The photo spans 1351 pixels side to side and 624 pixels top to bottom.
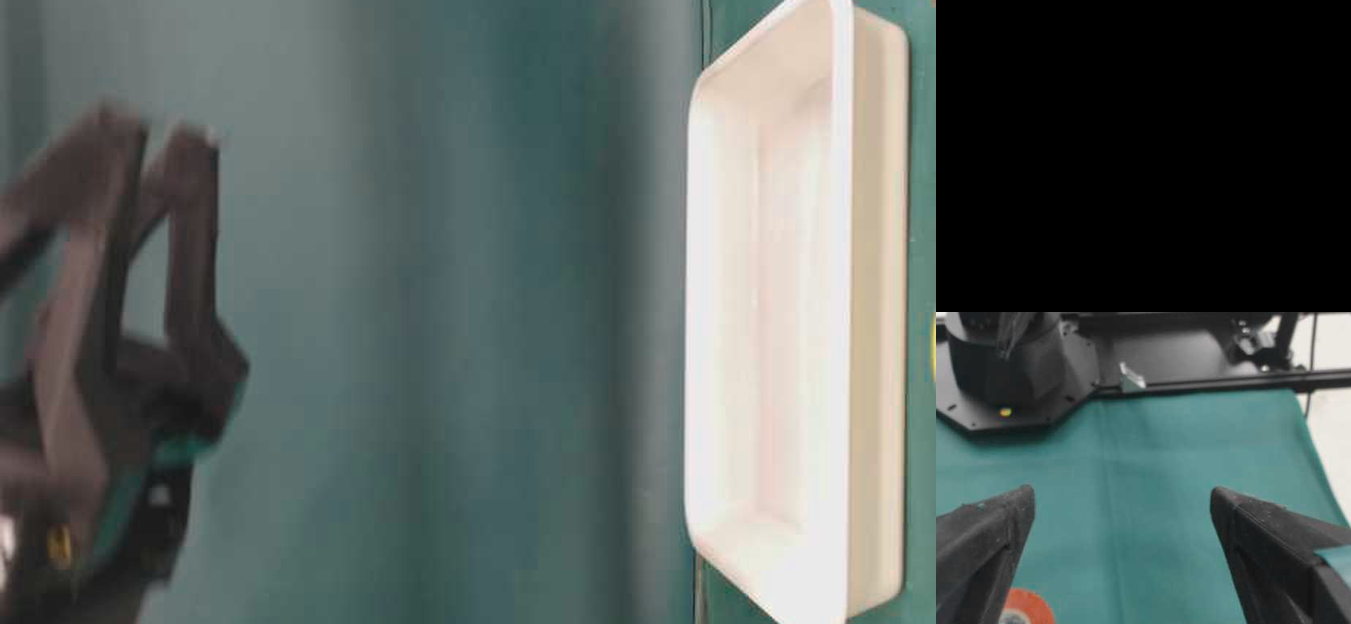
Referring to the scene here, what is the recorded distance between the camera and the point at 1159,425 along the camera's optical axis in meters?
0.60

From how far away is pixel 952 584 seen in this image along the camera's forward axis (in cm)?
9.8

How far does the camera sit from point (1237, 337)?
0.74 m

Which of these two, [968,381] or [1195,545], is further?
[968,381]

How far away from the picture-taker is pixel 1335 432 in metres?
0.67

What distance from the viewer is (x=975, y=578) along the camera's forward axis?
0.436 ft

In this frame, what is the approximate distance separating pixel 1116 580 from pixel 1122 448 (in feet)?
0.55

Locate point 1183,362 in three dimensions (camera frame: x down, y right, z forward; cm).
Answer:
(-14.2, 5.4, 69.8)

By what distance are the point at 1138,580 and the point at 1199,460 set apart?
167 mm

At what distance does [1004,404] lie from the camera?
0.57 metres

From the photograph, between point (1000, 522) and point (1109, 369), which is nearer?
point (1000, 522)

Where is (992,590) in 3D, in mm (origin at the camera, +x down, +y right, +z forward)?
(32, -39, 131)

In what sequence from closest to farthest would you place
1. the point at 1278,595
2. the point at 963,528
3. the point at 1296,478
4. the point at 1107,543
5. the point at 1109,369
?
1. the point at 963,528
2. the point at 1278,595
3. the point at 1107,543
4. the point at 1296,478
5. the point at 1109,369

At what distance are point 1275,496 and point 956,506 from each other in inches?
12.82

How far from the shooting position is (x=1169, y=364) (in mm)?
692

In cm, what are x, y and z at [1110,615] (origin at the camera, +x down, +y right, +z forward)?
(12.6, -2.8, 43.6)

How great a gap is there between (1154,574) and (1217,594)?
0.189ft

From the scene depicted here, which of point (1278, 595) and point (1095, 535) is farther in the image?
point (1095, 535)

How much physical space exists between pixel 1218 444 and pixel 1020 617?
0.29 meters

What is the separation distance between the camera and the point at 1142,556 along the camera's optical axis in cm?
47.8

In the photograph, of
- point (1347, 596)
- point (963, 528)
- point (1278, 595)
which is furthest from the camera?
point (1278, 595)

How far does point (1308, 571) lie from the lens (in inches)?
3.94

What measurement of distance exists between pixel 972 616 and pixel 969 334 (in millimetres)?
471
